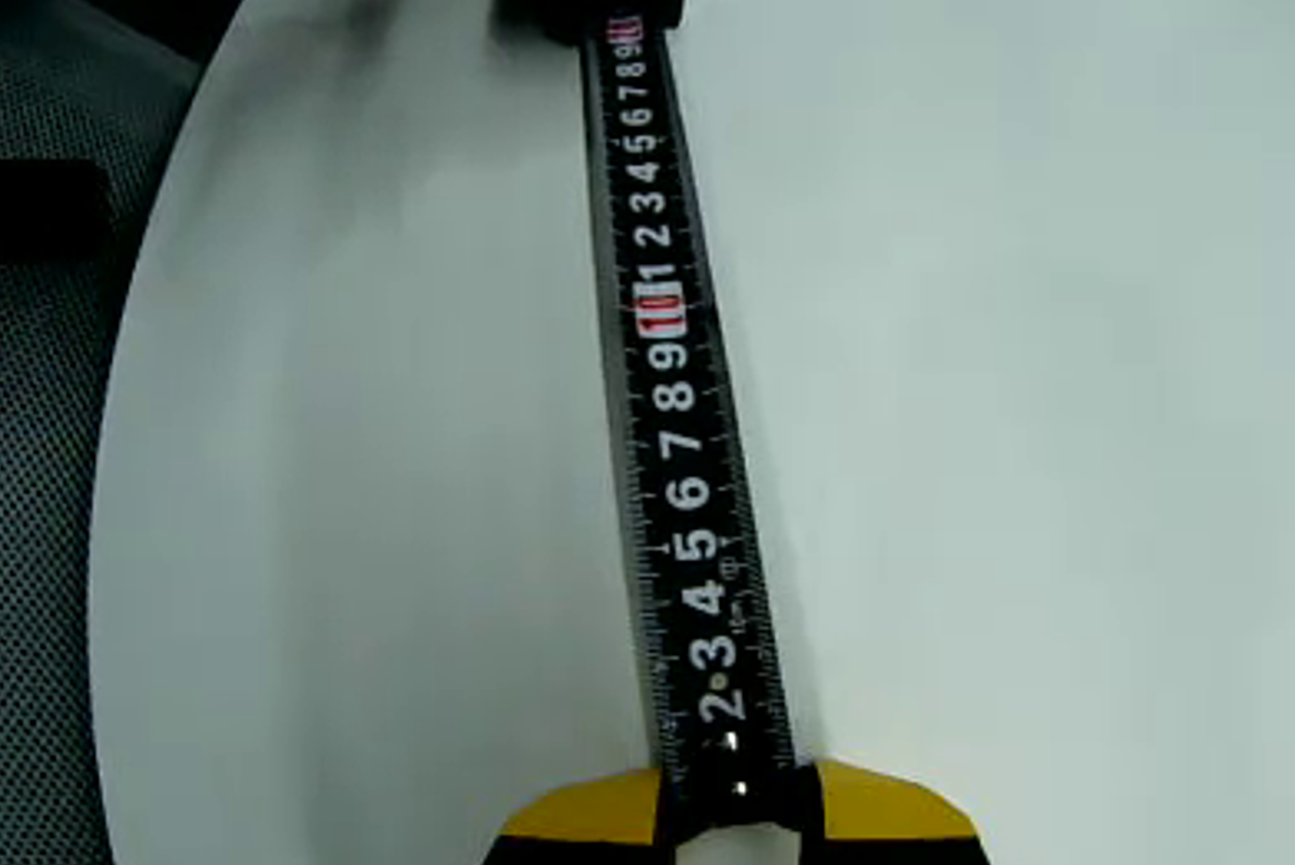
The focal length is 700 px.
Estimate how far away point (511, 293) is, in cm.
16.0
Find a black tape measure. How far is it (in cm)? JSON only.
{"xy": [707, 637], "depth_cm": 11.5}
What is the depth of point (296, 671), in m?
0.13
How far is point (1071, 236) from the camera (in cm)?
15.8
